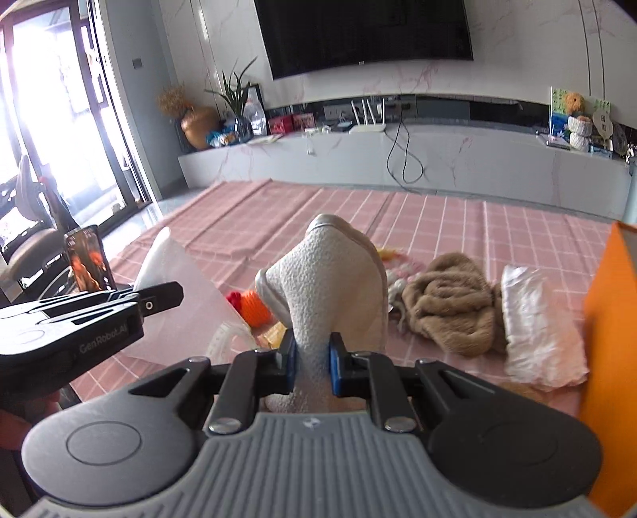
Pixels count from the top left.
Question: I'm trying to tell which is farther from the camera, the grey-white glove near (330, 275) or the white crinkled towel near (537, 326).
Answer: The white crinkled towel

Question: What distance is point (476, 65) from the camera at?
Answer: 109.5cm

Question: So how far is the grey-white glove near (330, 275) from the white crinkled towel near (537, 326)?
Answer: 19.9cm

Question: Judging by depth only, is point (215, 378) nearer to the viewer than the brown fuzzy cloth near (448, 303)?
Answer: Yes

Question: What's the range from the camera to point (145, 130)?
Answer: 199.6cm

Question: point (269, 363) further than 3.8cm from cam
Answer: Yes

